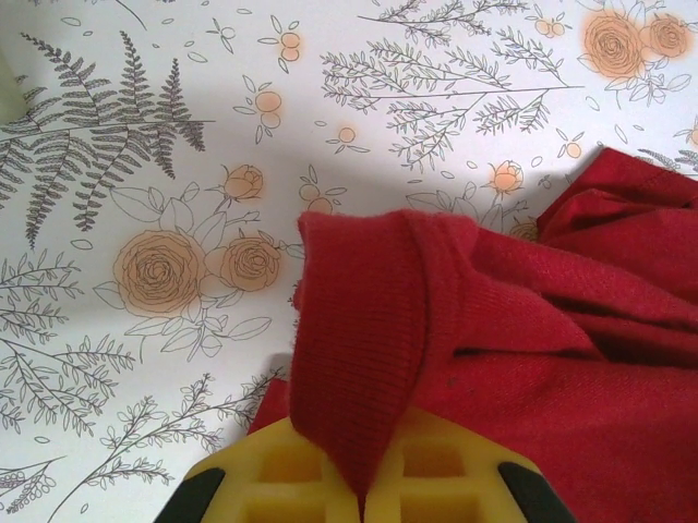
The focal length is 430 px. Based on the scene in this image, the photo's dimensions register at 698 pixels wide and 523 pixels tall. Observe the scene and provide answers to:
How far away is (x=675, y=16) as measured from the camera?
0.269m

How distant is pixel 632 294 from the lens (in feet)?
0.529

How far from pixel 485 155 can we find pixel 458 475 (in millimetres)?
198

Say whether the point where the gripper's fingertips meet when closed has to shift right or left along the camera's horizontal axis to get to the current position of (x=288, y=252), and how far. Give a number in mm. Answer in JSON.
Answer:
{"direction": "left", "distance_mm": 33}

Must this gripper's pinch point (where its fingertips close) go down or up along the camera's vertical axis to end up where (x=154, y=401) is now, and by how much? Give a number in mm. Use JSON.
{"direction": "down", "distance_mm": 27}

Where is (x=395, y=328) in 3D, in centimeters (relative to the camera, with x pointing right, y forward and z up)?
(0.6, 6.1, -0.9)

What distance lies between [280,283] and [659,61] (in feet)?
0.885

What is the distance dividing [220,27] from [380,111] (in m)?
0.092

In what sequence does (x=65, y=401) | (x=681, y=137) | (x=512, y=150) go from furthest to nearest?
(x=681, y=137)
(x=512, y=150)
(x=65, y=401)

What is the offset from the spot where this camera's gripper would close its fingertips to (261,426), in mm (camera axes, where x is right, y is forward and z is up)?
(-43, 96, -39)

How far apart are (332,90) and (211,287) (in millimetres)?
118

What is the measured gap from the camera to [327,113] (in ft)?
0.720

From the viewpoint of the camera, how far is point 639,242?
0.189 m

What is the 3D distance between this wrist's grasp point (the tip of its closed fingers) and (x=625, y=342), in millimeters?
121

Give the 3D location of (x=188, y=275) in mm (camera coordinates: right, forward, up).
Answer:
(-76, 197, -6)

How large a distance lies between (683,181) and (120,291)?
0.290 m

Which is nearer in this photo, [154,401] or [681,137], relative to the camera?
[154,401]

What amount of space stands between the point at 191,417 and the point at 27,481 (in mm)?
68

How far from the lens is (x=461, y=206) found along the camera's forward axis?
8.88 inches

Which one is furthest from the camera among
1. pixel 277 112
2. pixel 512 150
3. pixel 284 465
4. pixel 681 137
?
pixel 681 137

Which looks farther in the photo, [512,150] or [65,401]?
[512,150]

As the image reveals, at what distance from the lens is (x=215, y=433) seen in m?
0.190

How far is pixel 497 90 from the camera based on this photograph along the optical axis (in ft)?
0.784

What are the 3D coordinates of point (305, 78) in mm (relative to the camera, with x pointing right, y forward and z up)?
(-24, 220, 95)

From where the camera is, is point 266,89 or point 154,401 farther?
point 266,89

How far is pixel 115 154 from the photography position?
0.198 m

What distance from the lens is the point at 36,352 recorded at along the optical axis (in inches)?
7.15
